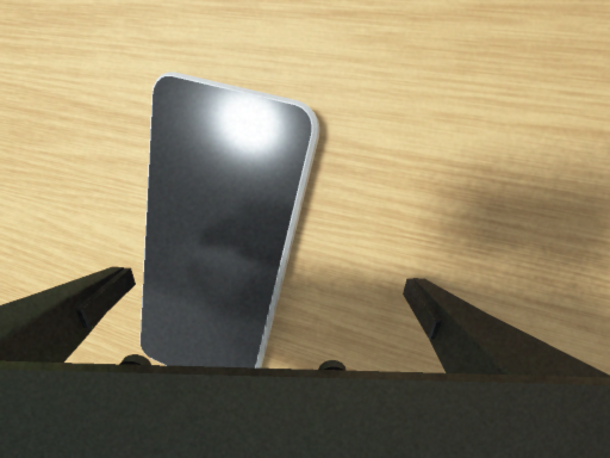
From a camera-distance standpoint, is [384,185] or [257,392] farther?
[384,185]

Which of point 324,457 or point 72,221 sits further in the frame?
point 72,221

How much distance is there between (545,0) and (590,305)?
0.106 m

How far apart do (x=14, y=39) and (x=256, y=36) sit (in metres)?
0.127

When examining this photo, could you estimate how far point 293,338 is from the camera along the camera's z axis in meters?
0.124

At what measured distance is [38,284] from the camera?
159mm

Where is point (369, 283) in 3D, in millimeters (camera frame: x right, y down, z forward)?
(29, 24, 107)

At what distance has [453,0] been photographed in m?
0.077

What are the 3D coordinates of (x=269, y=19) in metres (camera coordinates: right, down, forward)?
(-0.013, -0.079, 0.091)

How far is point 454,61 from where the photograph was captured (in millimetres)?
81

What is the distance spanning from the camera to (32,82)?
121 millimetres

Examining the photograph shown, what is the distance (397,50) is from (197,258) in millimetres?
118

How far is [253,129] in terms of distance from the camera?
0.308 feet

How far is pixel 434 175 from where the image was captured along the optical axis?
91 millimetres

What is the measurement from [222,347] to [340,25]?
15.1cm

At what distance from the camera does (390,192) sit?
96 millimetres
